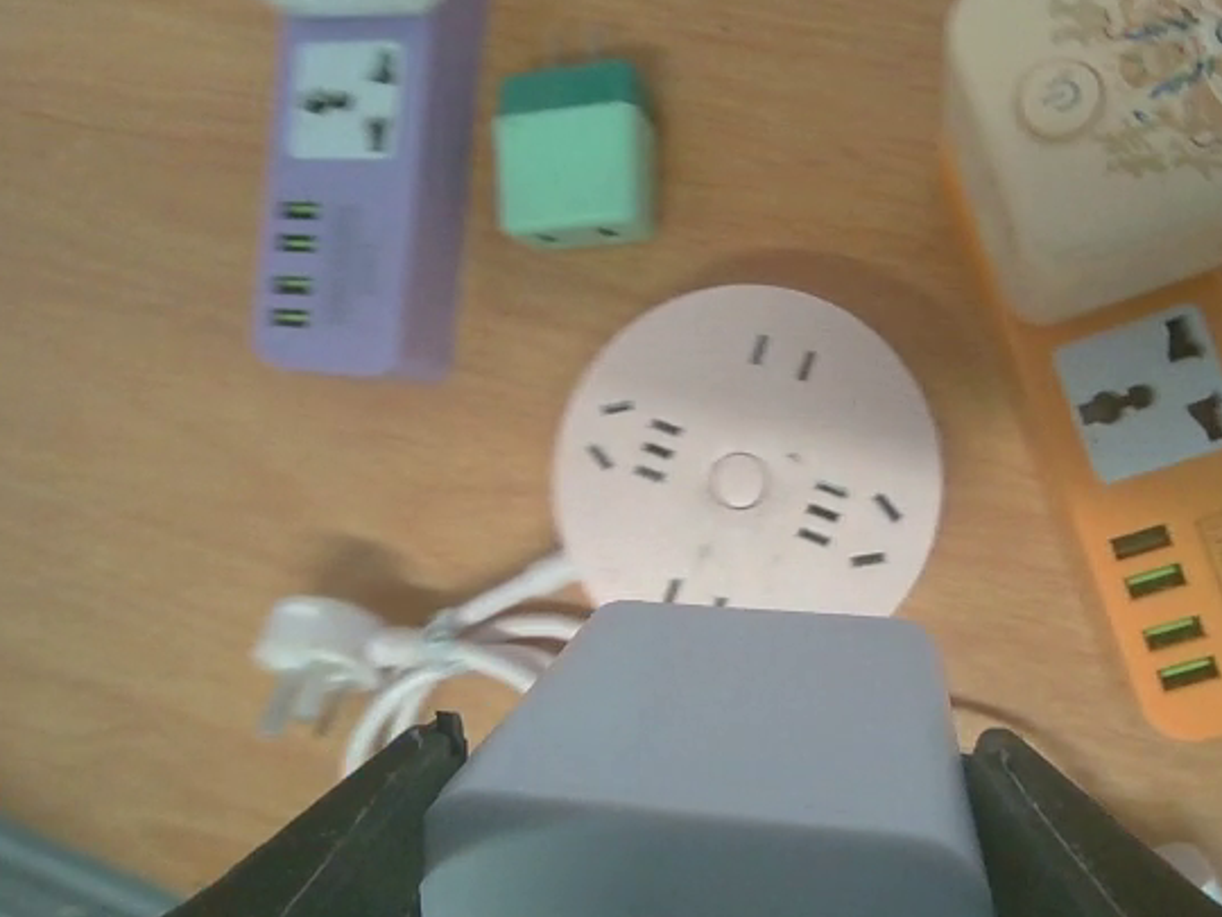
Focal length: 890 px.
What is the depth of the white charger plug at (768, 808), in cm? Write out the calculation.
Actual span ≈ 4.7 cm
Opposite edges: (433, 808), (969, 808)
Span in pixels = 969 - 433 = 536 px
Depth = focal length · actual span / span in pixels = 890 · 4.7 / 536 = 7.8 cm
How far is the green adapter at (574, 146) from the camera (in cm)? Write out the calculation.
Actual span ≈ 4.8 cm
Opposite edges: (570, 66), (580, 245)
Span in pixels = √((580 - 570)² + (245 - 66)²) = 179 px
Depth = focal length · actual span / span in pixels = 890 · 4.8 / 179 = 23.9 cm
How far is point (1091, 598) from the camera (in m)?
0.218
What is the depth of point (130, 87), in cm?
30.6
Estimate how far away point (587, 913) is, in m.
0.076
